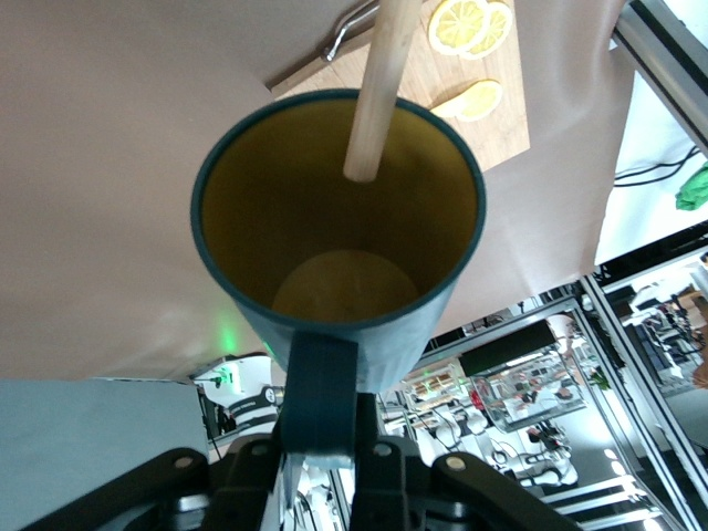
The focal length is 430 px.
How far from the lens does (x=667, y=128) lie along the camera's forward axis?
29.37 inches

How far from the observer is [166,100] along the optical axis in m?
0.398

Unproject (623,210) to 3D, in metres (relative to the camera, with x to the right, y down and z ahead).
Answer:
(0.662, -0.148, 1.058)

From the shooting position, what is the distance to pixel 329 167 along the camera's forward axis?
15.6cm

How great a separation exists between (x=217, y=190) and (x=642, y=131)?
0.821 metres

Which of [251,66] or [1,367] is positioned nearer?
[251,66]

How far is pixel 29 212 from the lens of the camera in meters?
0.471

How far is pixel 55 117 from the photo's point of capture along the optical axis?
0.380m

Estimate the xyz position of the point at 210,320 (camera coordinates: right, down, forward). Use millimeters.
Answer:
(-301, 103, 878)

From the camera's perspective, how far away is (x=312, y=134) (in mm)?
142

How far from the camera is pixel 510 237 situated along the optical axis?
984mm

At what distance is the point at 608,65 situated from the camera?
53.3cm

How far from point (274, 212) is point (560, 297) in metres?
2.158

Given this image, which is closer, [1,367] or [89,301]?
[89,301]

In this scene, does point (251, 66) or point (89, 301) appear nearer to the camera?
point (251, 66)

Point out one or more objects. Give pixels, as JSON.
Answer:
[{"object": "rack", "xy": [446, 383]}]

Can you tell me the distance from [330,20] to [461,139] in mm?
318

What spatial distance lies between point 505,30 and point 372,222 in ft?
1.163
